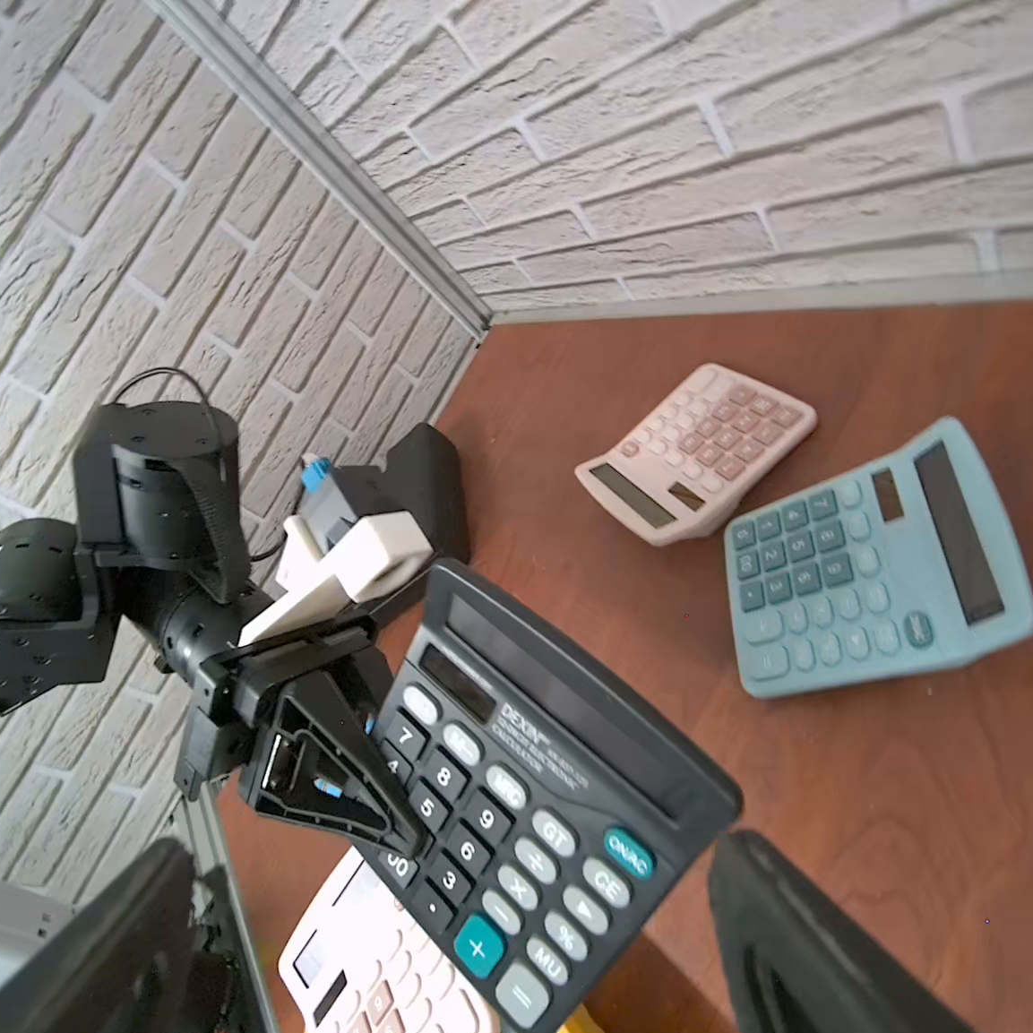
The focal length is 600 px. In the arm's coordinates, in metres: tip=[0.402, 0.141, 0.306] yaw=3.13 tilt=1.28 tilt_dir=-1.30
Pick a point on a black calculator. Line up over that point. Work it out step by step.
Black calculator: pixel (569, 800)
Where the gripper would land: (929, 1008)
Gap right in the picture ≈ -0.055 m
Gap up in the picture ≈ 0.049 m
Picture right, in the arm's axes = (cos(yaw), sin(yaw)) = (cos(3.13), sin(3.13)) = (-1.000, 0.012)
Picture up, in the arm's axes = (-sin(yaw), cos(yaw)) = (-0.012, -1.000)
Move = gap right × picture right + gap up × picture up = -0.055 × (-1.000, 0.012) + 0.049 × (-0.012, -1.000) = (0.054, -0.050) m
Target = tip + move = (0.402, 0.141) + (0.054, -0.050) = (0.456, 0.091) m
Length of the move = √(0.054² + (-0.050)²) = 0.074 m
Lined up to begin with (within 0.02 m)? 0.074 ≥ 0.02, so no
